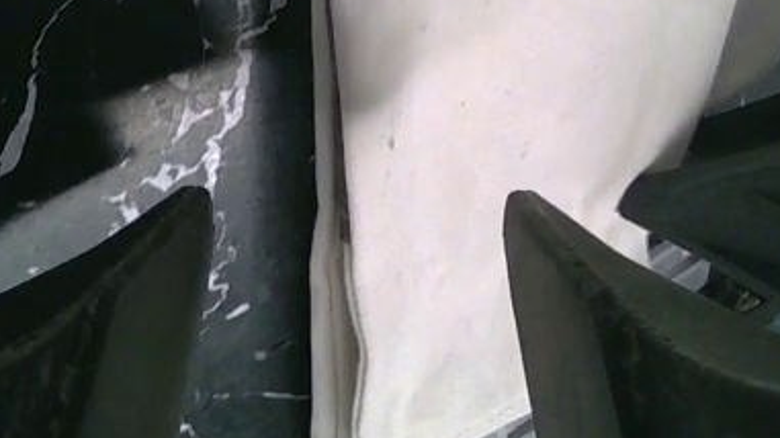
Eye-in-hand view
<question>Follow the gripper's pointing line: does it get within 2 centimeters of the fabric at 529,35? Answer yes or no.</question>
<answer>no</answer>
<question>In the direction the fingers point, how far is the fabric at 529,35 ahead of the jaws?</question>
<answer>approx. 6.1 centimeters</answer>
